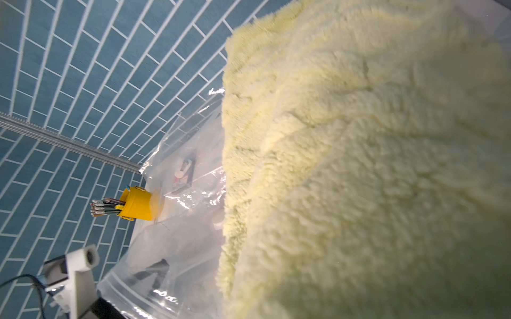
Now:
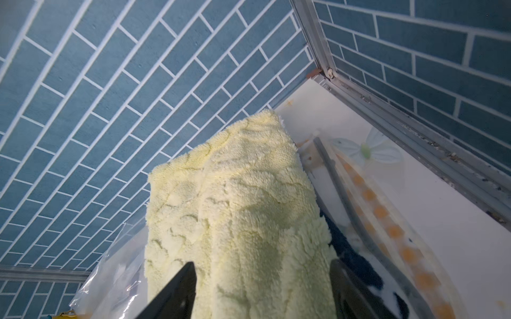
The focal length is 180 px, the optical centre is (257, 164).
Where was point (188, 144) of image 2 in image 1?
hidden
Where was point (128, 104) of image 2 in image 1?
out of view
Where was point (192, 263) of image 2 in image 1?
on the gripper
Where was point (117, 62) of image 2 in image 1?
out of view
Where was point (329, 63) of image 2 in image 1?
out of view
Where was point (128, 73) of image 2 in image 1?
out of view
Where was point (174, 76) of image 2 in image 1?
out of view
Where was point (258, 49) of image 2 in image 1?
out of view
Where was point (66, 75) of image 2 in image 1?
out of view
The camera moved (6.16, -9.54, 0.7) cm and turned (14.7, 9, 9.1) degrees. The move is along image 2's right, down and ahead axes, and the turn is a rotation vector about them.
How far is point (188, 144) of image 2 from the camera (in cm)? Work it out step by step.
Match in image 1: hidden, so can't triangulate
Depth: about 53.3 cm
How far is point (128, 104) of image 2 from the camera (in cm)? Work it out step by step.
Match in image 1: out of view, so can't triangulate
Depth: about 42.1 cm
